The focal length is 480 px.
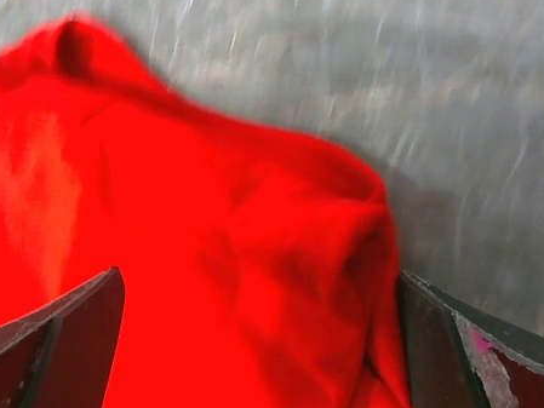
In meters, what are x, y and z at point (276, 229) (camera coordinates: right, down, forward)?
(0.002, 0.008, 0.157)

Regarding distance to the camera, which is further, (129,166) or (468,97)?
(129,166)

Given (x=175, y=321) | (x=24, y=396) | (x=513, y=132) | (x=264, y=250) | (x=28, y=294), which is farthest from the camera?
(x=28, y=294)

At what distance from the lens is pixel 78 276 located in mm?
197

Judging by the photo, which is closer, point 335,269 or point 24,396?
point 24,396

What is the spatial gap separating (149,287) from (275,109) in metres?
0.085

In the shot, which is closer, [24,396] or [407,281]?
[24,396]

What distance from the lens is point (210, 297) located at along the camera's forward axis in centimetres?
17.2

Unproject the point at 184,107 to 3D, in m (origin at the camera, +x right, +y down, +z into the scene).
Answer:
(-0.036, -0.040, 0.195)

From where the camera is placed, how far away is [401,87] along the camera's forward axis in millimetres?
152

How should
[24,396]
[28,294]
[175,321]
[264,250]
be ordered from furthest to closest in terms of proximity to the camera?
[28,294]
[175,321]
[264,250]
[24,396]

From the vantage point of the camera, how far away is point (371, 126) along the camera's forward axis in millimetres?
157

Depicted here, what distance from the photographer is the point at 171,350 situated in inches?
7.10

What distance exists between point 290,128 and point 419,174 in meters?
0.050

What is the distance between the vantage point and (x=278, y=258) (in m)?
0.156

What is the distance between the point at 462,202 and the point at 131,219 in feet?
0.406

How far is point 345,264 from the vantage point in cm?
14.8

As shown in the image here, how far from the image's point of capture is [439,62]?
14.6 cm

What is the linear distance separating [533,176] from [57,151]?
177 millimetres

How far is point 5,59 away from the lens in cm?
22.2

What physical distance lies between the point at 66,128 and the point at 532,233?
0.177 m

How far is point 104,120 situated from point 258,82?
0.217 feet

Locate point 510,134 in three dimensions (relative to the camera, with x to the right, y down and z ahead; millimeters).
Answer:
(68, -20, 135)
